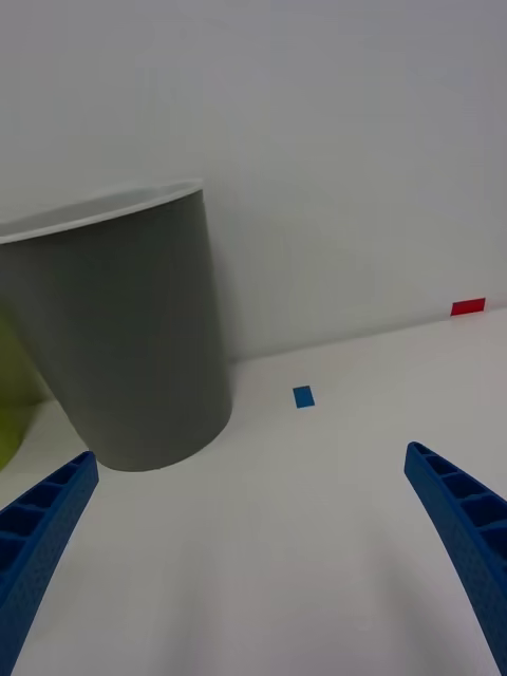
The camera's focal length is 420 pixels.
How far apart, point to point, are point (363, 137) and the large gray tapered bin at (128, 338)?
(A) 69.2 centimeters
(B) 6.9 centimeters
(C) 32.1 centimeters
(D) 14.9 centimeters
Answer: (C)
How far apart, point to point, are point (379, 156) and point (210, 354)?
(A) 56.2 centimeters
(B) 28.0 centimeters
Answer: (B)
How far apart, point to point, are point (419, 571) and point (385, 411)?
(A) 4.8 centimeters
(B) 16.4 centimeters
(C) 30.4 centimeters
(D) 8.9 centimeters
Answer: (B)
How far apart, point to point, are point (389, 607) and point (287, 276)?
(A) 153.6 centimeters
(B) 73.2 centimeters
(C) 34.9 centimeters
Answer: (C)
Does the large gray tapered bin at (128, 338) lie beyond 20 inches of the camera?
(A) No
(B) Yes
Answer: (A)
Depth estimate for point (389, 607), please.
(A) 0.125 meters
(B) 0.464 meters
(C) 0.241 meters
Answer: (C)
